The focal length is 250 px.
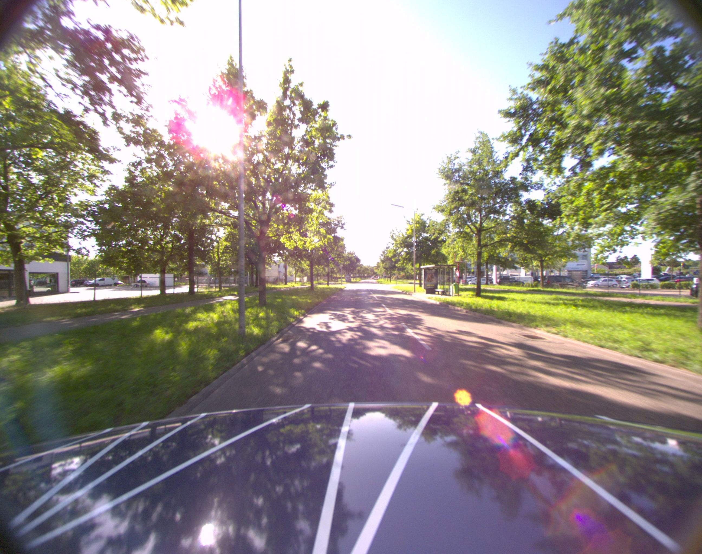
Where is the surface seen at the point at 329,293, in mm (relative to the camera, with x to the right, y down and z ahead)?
(-2170, 1270, 23641)

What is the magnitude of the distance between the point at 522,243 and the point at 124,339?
1766 cm

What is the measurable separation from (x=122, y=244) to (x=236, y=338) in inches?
884

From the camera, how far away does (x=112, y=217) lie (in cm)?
1431

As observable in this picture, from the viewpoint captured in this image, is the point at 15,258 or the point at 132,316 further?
the point at 15,258

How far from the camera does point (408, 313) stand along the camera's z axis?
36.5 feet

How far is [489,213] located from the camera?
15.2m

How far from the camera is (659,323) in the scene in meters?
7.03

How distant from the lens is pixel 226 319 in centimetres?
908

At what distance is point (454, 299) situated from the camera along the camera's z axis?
50.9ft

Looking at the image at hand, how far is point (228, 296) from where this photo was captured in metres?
19.2

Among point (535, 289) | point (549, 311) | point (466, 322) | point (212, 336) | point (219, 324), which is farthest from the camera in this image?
point (535, 289)

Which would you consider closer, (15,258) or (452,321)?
(452,321)

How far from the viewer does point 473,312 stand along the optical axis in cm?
1080

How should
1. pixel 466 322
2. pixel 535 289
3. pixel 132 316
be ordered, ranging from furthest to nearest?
1. pixel 535 289
2. pixel 132 316
3. pixel 466 322

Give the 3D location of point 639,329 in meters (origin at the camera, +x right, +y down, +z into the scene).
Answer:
(7.67, 1.33, 6.60)

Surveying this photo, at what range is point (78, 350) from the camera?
209 inches

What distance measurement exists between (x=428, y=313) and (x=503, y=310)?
122 inches

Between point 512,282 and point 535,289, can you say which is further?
point 512,282

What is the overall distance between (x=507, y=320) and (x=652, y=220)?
463 centimetres

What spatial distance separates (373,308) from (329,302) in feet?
14.8

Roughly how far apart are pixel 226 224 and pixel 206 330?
1165 cm

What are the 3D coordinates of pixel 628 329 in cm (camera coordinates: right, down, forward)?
(773, 140, 690)
